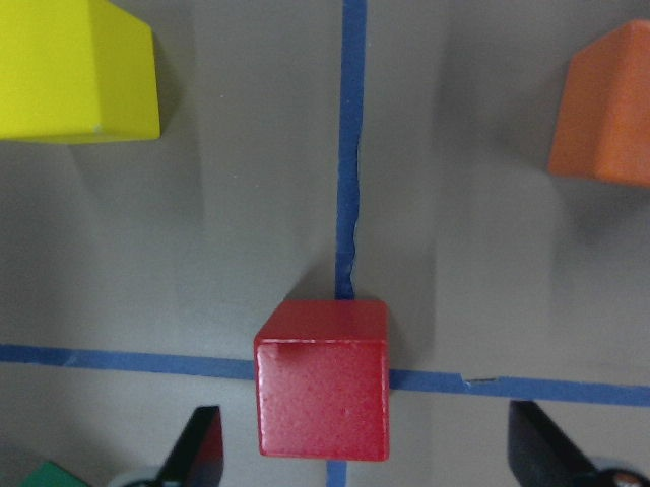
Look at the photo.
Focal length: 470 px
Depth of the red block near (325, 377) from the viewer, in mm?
Approximately 173 mm.
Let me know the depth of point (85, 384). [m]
About 0.239 m.
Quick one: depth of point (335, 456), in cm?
Its depth is about 17.7 cm.
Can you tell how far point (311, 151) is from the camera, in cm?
The camera is 20.7 cm from point (311, 151).
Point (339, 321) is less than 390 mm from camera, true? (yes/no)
Yes
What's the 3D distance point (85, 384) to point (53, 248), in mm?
71 mm
